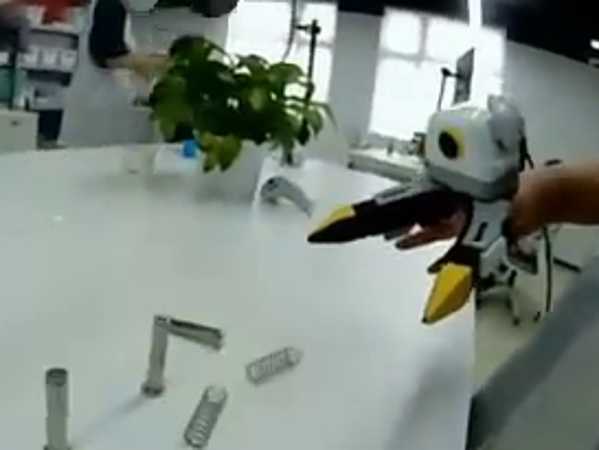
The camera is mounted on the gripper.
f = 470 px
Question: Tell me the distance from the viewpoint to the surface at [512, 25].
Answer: approx. 4.37 meters

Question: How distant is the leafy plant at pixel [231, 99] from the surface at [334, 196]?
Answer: approx. 0.45 meters

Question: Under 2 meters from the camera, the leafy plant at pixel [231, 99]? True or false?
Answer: true

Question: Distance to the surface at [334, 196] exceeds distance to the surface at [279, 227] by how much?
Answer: approx. 0.43 meters

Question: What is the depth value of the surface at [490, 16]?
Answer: approx. 4.40 meters

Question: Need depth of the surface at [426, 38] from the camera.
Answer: approx. 4.77 meters

